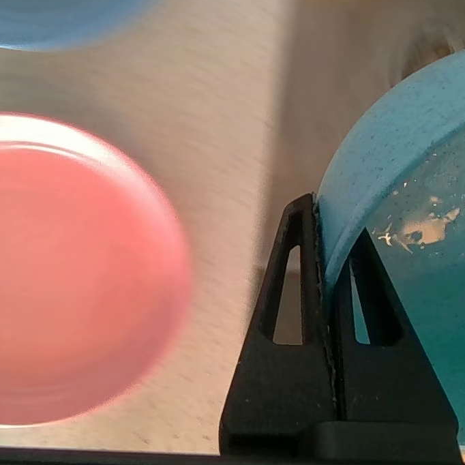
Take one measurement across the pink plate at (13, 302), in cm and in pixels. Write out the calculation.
Actual size ~ 20.0 cm
Edges: (13, 114), (13, 425)
Apparent size = 425 - 114 = 311 px
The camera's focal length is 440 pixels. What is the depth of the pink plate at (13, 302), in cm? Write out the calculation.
Depth = focal length * actual size / apparent size = 440 * 20.0 / 311 = 28.3 cm
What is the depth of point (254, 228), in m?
0.33
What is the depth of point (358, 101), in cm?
55.1
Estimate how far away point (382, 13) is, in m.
0.53
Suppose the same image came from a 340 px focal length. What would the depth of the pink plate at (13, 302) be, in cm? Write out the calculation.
Depth = focal length * actual size / apparent size = 340 * 20.0 / 311 = 21.9 cm
